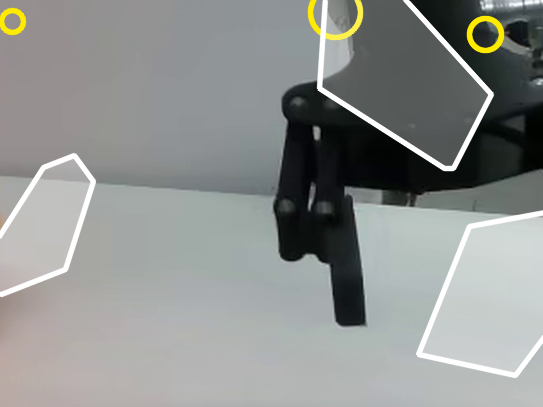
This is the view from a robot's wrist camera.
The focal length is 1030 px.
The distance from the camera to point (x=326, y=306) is 23.8 inches.
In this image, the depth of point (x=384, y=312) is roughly 23.5 inches.
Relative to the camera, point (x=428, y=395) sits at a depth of 19.8 inches.
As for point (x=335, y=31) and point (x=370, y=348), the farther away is point (x=335, y=31).
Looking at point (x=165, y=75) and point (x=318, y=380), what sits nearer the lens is point (x=318, y=380).
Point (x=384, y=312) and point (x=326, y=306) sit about 1.3 inches from each other.
